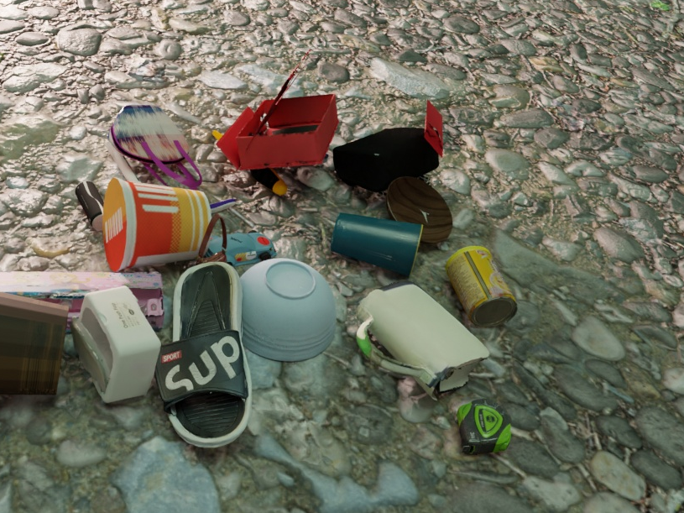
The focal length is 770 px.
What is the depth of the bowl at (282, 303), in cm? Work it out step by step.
Opposite edges: (286, 258), (286, 362)
Physical span across the view ≈ 13.5 cm
Span in the image = 362 − 258 = 104 px
Depth = focal length × physical span / span in the image = 770 × 13.5 / 104 = 100.0 cm
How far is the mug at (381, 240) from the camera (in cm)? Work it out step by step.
Opposite edges: (333, 227), (417, 250)
Physical span across the view ≈ 12.7 cm
Span in the image = √((417 − 333)² + (250 − 227)²) = 87 px
Depth = focal length × physical span / span in the image = 770 × 12.7 / 87 = 112.4 cm
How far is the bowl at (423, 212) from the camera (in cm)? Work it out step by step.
Opposite edges: (390, 184), (450, 234)
Physical span across the view ≈ 12.0 cm
Span in the image = √((450 − 390)² + (234 − 184)²) = 78 px
Depth = focal length × physical span / span in the image = 770 × 12.0 / 78 = 118.5 cm
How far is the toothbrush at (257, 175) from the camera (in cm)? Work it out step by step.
Opposite edges: (213, 137), (287, 190)
Physical span across the view ≈ 15.0 cm
Span in the image = √((287 − 213)² + (190 − 137)²) = 91 px
Depth = focal length × physical span / span in the image = 770 × 15.0 / 91 = 126.9 cm
